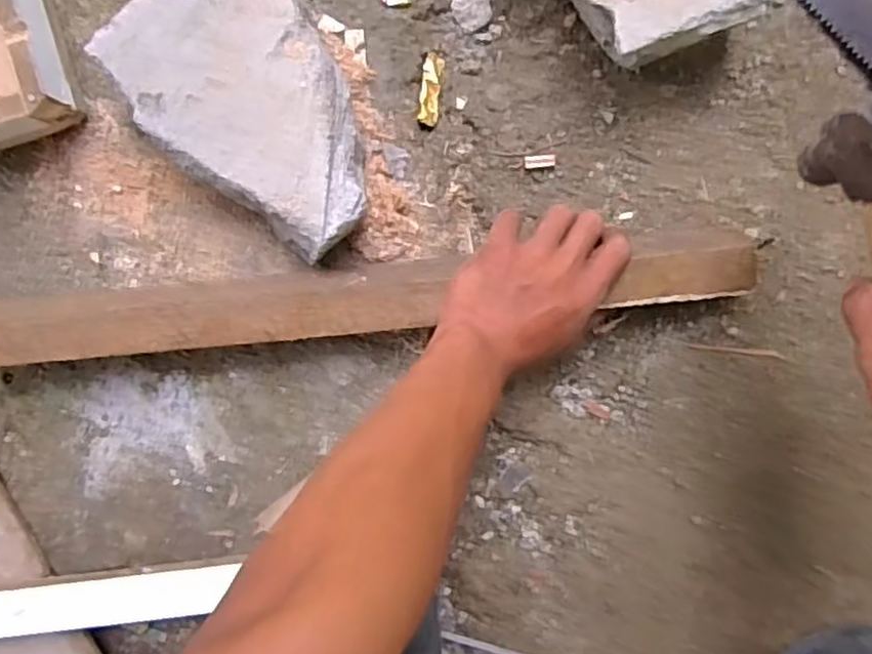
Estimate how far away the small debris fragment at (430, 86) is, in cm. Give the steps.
Opposite edges: (434, 52), (426, 129)
Actual span ≈ 5.9 cm
Span in pixels = √((434 - 426)² + (129 - 52)²) = 77 px
Focal length ≈ 700 px
Depth = focal length × actual span / span in pixels = 700 × 5.9 / 77 = 53.6 cm
